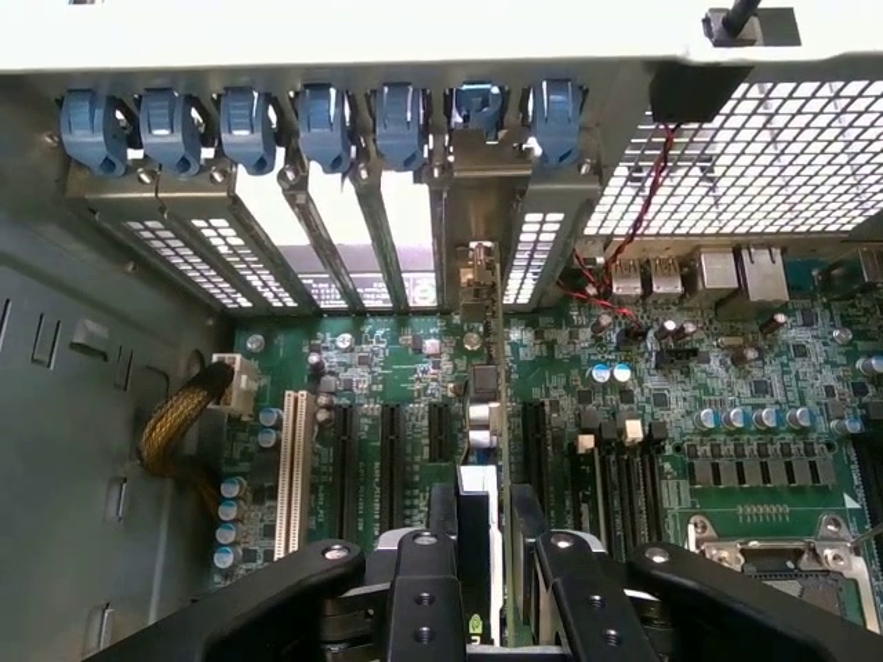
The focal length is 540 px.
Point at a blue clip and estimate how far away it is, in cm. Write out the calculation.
Position in the image: (323, 126)
Edge pixels: (321, 85), (327, 173)
Span in pixels = sqrt((327 - 321)**2 + (173 - 85)**2) = 88 px
Physical span ~ 2.2 cm
Distance = focal length * physical span / span in pixels = 540 * 2.2 / 88 = 13.5 cm
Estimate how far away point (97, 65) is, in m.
0.11
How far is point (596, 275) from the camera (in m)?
0.24
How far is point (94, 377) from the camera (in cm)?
16.5
